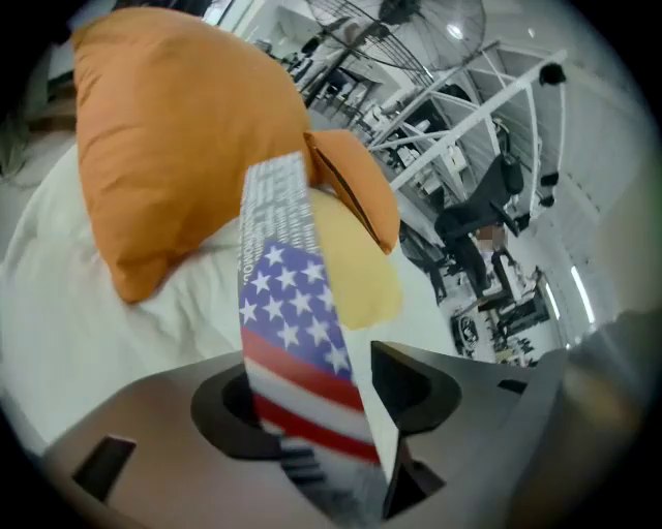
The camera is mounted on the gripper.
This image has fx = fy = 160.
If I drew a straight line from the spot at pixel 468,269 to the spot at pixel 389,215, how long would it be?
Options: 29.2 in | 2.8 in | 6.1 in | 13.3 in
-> 29.2 in
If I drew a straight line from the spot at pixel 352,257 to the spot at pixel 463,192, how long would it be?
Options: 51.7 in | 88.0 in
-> 51.7 in
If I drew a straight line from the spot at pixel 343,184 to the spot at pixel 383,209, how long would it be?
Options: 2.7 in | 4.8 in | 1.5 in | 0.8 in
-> 4.8 in
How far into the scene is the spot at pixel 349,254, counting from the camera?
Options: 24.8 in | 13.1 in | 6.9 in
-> 13.1 in
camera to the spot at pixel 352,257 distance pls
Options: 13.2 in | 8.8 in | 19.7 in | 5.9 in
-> 13.2 in
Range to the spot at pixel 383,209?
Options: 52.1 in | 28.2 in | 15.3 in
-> 15.3 in
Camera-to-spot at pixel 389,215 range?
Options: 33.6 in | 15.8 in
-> 15.8 in
